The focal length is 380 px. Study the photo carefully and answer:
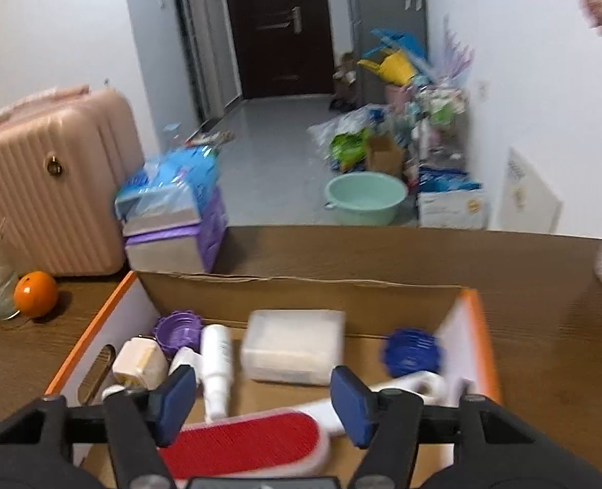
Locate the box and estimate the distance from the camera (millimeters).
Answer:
[304,296], 340 millimeters

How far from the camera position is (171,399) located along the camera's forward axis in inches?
3.73

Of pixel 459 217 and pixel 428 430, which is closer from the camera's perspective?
pixel 428 430

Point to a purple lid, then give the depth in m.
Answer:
[177, 332], 0.356 m

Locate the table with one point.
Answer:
[571,375]

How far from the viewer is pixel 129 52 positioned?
220.4 centimetres

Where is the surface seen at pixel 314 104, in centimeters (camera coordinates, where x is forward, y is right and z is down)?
(422.0, 17.3, -162.8)

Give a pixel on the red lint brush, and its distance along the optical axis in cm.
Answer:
[248,442], 24.6 cm

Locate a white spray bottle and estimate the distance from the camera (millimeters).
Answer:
(218, 365), 314 millimeters

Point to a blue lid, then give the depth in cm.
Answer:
(411,352), 31.9 cm

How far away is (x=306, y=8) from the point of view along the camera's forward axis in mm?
3849

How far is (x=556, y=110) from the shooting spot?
899mm

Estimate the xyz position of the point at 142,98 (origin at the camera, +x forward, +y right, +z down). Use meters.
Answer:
(2.401, -1.092, -1.059)

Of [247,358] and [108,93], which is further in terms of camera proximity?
[108,93]

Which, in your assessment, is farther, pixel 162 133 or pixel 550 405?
pixel 162 133

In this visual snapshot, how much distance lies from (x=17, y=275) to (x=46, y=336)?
12.4cm

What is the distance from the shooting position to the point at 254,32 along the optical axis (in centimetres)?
405.3

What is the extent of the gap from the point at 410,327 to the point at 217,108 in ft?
13.05

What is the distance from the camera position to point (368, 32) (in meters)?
2.46

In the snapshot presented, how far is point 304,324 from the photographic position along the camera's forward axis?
1.075ft

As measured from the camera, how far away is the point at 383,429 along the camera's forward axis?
0.248 feet

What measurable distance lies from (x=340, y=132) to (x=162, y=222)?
2.24m

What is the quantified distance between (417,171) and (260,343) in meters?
1.77
